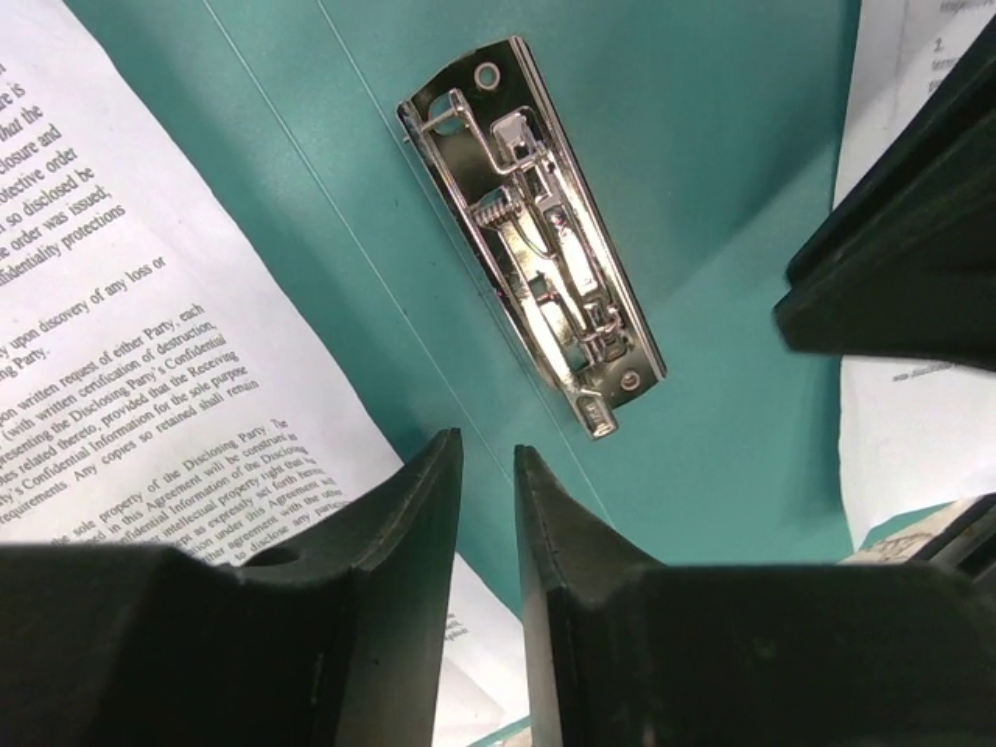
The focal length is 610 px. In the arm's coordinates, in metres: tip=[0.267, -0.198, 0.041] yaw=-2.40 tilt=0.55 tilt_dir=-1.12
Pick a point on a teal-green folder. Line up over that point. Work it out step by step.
Teal-green folder: at (701, 109)
Where the gripper would land: (464, 417)
Offset right in the image ≈ 0.062 m
Offset up in the image ≈ 0.081 m
Image right, in the arm's axes = (cos(yaw), sin(yaw)) = (cos(-2.40), sin(-2.40)) = (-0.737, -0.675)
Image up, in the arm's axes = (-sin(yaw), cos(yaw)) = (0.675, -0.737)
Move = offset right * image right + offset up * image up = 0.062 * (-0.737, -0.675) + 0.081 * (0.675, -0.737) = (0.009, -0.102) m
Goal = tip + move = (0.267, -0.198) + (0.009, -0.102) = (0.276, -0.300) m
Distance to move = sqrt(0.009^2 + (-0.102)^2) = 0.102 m
Lined up before moving (within 0.02 m)? 0.102 >= 0.02, so no
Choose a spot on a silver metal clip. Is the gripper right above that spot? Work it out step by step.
Silver metal clip: at (483, 125)
Where the gripper would land: (464, 417)
Offset right in the image ≈ 0.006 m
Offset up in the image ≈ 0.076 m
Image right, in the arm's axes = (cos(yaw), sin(yaw)) = (cos(-2.40), sin(-2.40)) = (-0.737, -0.675)
Image up, in the arm's axes = (-sin(yaw), cos(yaw)) = (0.675, -0.737)
Move = offset right * image right + offset up * image up = 0.006 * (-0.737, -0.675) + 0.076 * (0.675, -0.737) = (0.047, -0.060) m
Goal = tip + move = (0.267, -0.198) + (0.047, -0.060) = (0.314, -0.258) m
Distance to move = sqrt(0.047^2 + (-0.060)^2) = 0.076 m
Lined up (within 0.02 m)? 0.076 >= 0.02, so no
